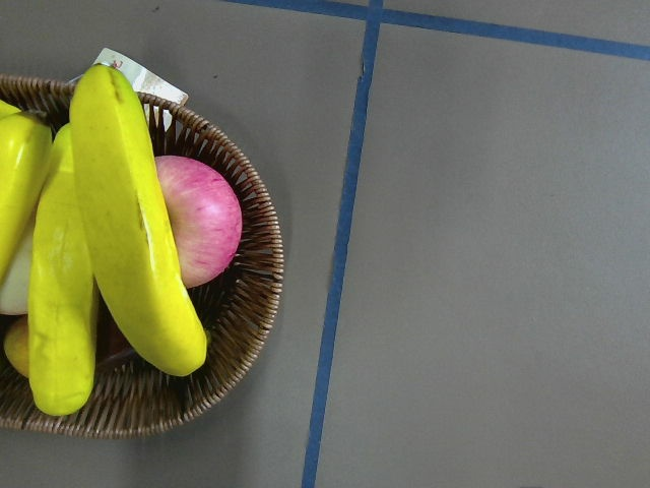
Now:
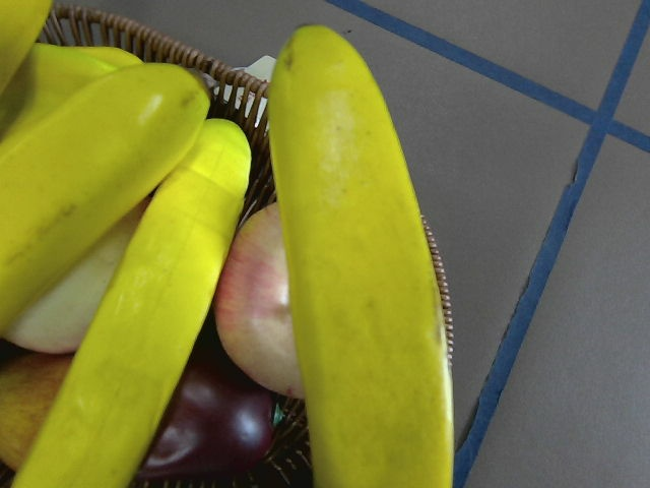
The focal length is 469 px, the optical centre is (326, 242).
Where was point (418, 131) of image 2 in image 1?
[235, 72]
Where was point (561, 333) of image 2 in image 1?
[379, 190]
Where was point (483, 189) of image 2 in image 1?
[297, 101]
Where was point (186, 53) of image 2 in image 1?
[32, 83]
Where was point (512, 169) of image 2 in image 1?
[314, 78]
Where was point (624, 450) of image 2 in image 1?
[441, 256]
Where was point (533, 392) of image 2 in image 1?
[369, 237]
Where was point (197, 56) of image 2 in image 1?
[41, 83]
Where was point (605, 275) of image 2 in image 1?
[402, 136]
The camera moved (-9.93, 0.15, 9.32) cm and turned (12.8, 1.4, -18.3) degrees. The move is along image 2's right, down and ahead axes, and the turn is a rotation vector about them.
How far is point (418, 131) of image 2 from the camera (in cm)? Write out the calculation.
Match in image 1: (235, 72)
Lens distortion: small
Corrected for the turn = (235, 72) rotated by (-12.8, -1.4, 18.3) degrees = (268, 161)
Disparity in x = 268 - 418 = -150 px
Pixels from centre = 268 - 326 = -58 px
Depth = (focal length × move right - pixels from centre × move ahead) / disparity = (469 × (-9.93) - (-58) × 9.32) / (-150) = (-4657.17 - (-540.56)) / (-150) = -4116.61 / (-150) = 27.4 cm
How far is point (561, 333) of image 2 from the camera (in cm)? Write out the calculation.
Match in image 1: (379, 190)
Lens distortion: small
Corrected for the turn = (379, 190) rotated by (-12.8, -1.4, 18.3) degrees = (365, 311)
Disparity in x = 365 - 561 = -196 px
Pixels from centre = 365 - 326 = 39 px
Depth = (focal length × move right - pixels from centre × move ahead) / disparity = (469 × (-9.93) - 39 × 9.32) / (-196) = (-4657.17 - 363.48) / (-196) = -5020.65 / (-196) = 25.6 cm
